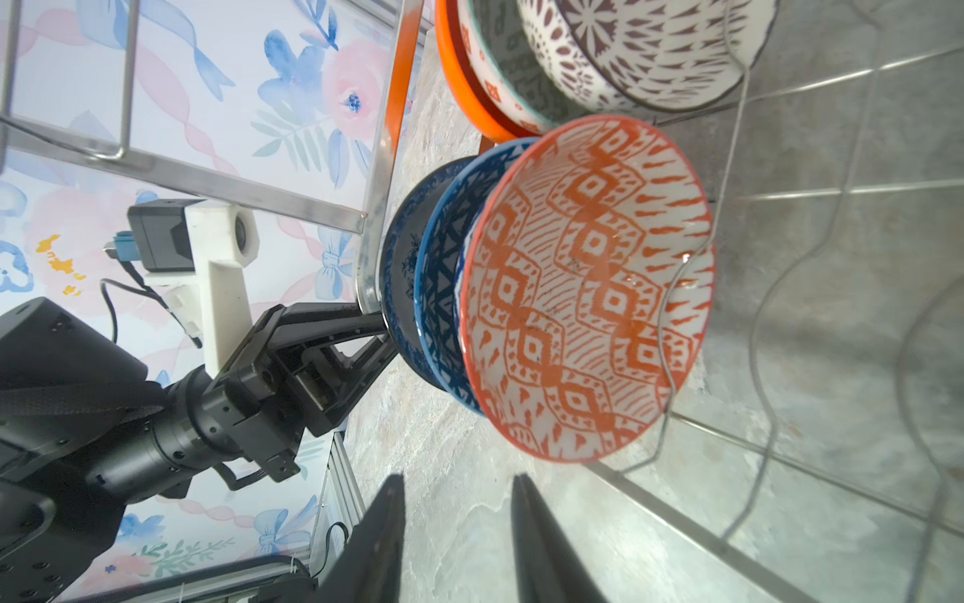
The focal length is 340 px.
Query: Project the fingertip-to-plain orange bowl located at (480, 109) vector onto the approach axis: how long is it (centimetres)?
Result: 11.8 cm
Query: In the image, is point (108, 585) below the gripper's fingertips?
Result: Yes
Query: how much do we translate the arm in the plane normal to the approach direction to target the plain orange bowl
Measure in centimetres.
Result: Right: 1.4 cm / up: 9.2 cm
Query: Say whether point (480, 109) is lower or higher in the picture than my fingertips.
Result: Higher
